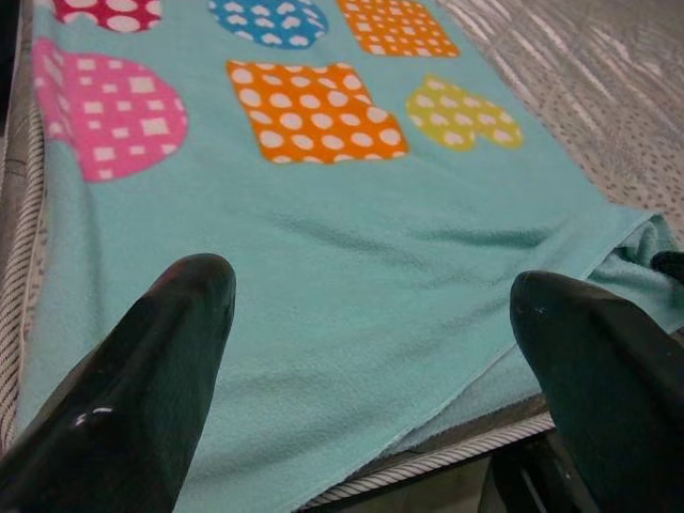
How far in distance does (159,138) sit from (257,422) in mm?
226

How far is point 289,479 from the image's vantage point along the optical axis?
22.9 cm

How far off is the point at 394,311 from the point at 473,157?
211 millimetres

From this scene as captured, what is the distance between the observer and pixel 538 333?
0.091 meters

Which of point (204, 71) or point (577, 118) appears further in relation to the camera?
point (577, 118)

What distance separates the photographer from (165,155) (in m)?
0.321

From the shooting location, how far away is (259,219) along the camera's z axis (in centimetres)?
30.7

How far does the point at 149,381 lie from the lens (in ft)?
0.199

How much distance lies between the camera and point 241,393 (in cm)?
23.2

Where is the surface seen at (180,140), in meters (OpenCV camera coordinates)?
(-0.129, -0.088, 0.334)

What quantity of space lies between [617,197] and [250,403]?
0.434 meters

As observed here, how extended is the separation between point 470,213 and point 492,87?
0.235 meters

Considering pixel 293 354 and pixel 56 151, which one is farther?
pixel 56 151

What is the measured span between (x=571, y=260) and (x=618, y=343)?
309mm

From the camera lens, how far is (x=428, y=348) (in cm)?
27.4

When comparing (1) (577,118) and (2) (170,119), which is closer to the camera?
(2) (170,119)

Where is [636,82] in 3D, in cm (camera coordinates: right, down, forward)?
(44.0, -26.3, 66.4)

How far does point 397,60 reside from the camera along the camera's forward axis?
498 mm

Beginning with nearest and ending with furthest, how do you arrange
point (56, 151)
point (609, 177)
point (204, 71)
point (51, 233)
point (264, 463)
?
point (264, 463)
point (51, 233)
point (56, 151)
point (204, 71)
point (609, 177)

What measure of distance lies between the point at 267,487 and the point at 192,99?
301mm

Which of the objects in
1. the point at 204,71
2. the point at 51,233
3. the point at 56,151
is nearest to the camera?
the point at 51,233

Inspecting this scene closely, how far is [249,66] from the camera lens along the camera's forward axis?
41.4cm

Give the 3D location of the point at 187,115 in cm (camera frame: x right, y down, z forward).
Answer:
(-13.0, -11.3, 35.2)
